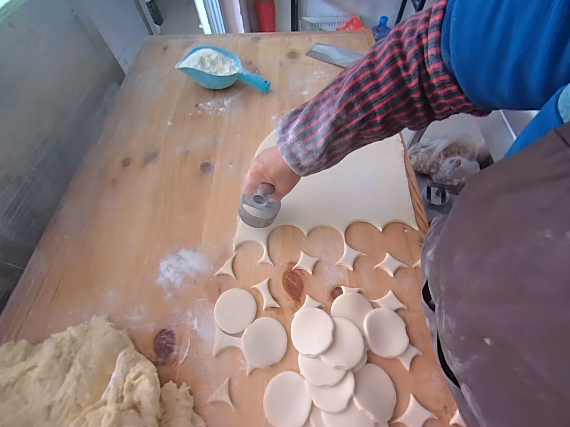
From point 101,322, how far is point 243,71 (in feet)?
2.116

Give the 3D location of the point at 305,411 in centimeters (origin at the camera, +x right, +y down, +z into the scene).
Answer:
(3.0, 27.9, 36.9)

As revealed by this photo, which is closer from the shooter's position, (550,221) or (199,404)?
(550,221)

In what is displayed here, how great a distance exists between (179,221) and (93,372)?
0.886 ft

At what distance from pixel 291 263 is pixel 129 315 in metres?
0.297

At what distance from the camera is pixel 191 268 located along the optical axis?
49.0 centimetres

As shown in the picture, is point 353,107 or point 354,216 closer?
point 353,107

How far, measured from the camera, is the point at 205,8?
1.604m

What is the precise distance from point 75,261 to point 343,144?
541 millimetres

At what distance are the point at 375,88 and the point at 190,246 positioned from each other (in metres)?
0.418

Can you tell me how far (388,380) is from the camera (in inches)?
15.38

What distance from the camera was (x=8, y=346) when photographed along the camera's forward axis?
0.411 m

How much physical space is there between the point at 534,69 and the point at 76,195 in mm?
755

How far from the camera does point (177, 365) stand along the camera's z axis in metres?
0.415

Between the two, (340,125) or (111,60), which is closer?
(340,125)

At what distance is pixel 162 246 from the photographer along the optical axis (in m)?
0.515

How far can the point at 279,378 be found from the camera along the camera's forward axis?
39.1 cm

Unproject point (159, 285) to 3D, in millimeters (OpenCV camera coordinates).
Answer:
(-229, 131, 478)

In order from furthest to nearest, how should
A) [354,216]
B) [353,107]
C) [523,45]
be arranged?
[354,216], [353,107], [523,45]

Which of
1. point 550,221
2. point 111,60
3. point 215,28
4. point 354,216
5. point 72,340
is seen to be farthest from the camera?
point 215,28

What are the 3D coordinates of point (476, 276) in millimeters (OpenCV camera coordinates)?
(155, 51, 206)

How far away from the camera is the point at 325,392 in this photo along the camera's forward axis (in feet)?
1.219

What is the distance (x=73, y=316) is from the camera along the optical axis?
1.505 feet
